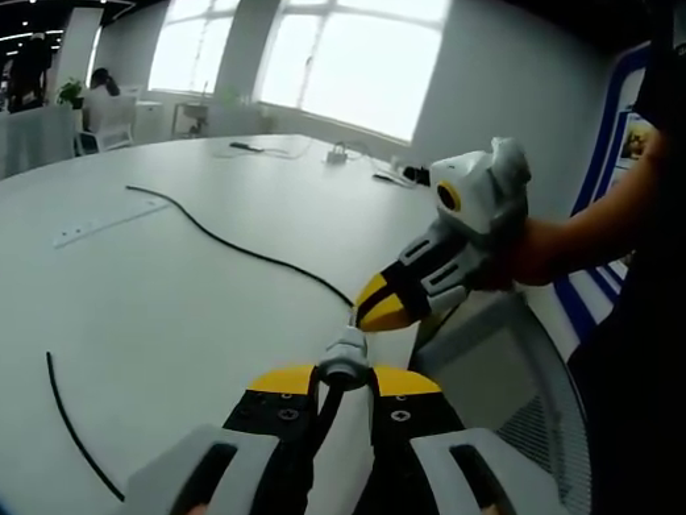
Any idea how far the spot at (240, 257) is from the gland at (344, 353)?
39.2 centimeters or so.
How far apart are the spot at (452, 46) and the spot at (310, 16) in real space, point to point?
Somewhere around 157.0 centimeters.
Tell me how far into the scene the gland at (344, 353) sits, measured from the camera.
Looks like 11.7 centimeters.
Which is nearer to the camera, would you say: the spot at (116, 266) or the spot at (452, 46)?
Looks like the spot at (116, 266).
